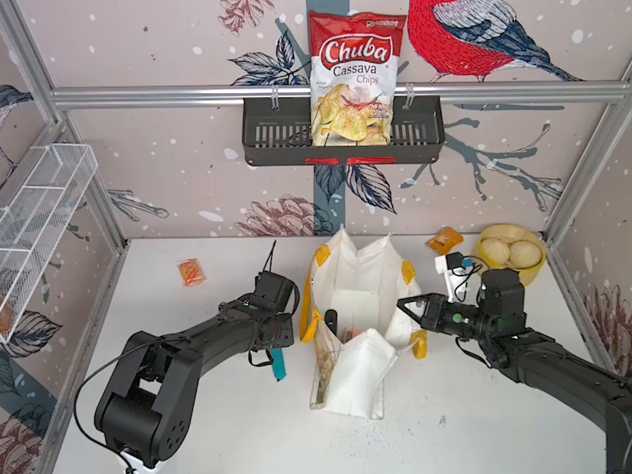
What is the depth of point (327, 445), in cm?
87.6
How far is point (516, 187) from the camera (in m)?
1.190
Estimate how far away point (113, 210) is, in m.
1.200
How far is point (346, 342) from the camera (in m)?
0.758
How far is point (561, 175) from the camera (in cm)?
116.1
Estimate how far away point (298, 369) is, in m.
0.976
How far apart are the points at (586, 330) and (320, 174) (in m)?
0.752
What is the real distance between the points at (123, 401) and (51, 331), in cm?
57.9
